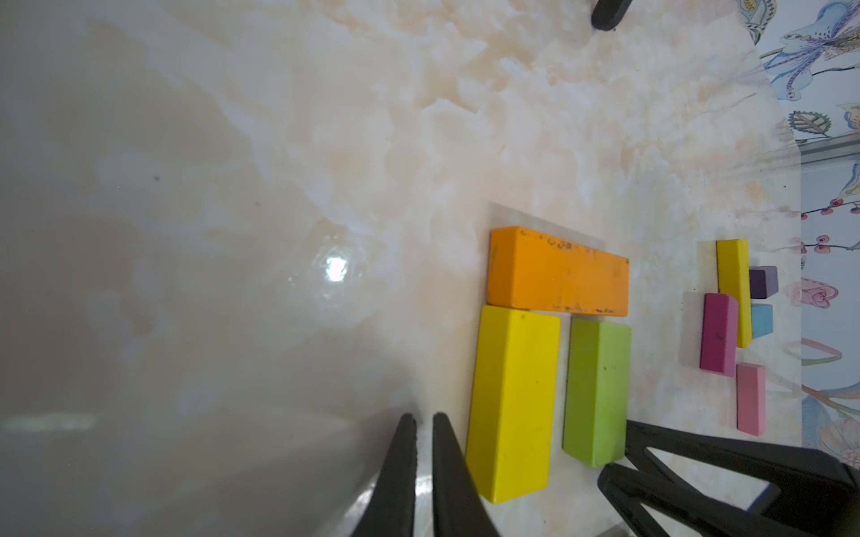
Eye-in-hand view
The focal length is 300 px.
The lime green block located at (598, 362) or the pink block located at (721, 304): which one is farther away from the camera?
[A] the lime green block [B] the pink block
B
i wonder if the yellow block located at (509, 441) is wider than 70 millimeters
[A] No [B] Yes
A
